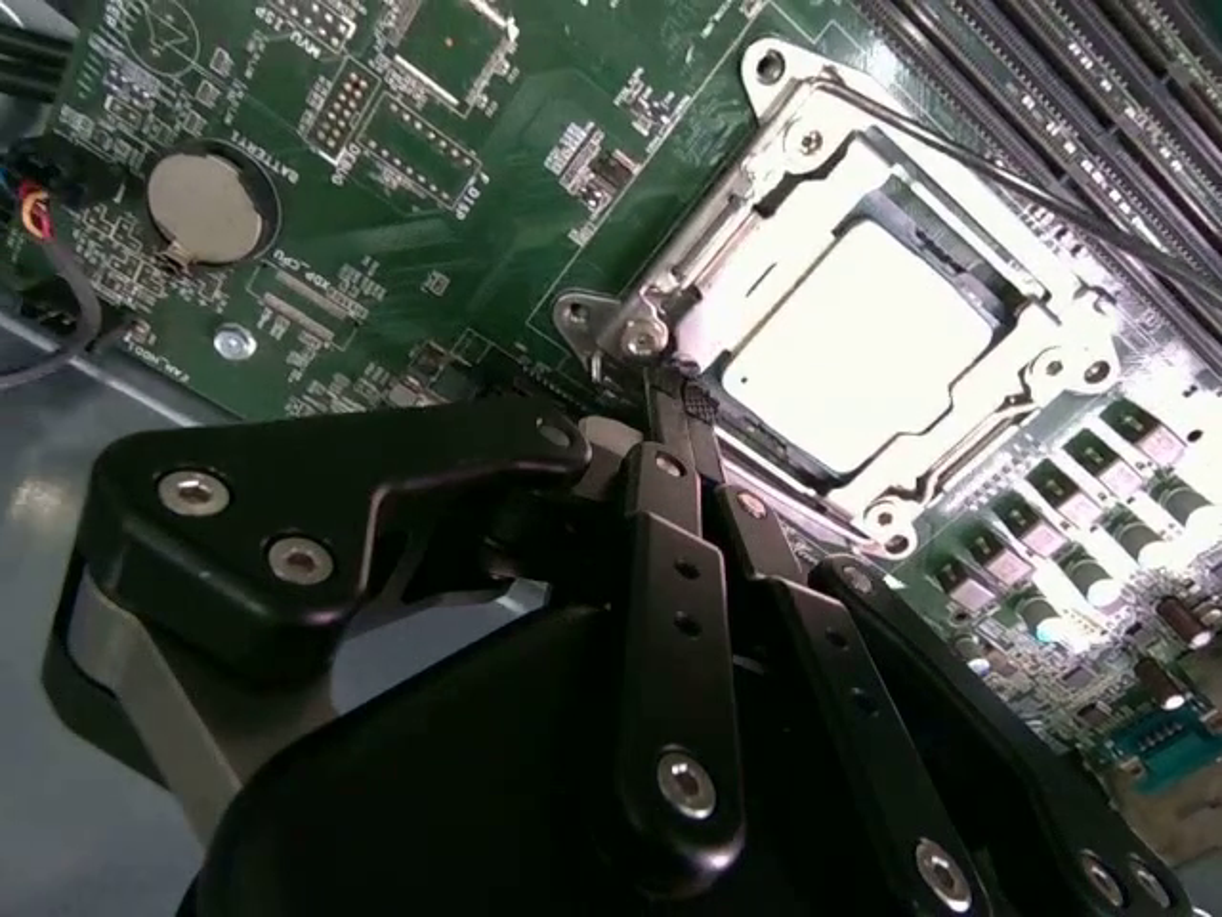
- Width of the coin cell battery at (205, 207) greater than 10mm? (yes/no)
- Yes.
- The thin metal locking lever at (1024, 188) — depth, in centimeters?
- Maybe 13.7cm.
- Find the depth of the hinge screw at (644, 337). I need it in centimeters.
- About 14.7cm from the camera.
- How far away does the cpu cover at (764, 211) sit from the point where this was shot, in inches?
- It's 5.3in away.
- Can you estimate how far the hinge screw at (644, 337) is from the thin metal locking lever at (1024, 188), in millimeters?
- 74mm or so.
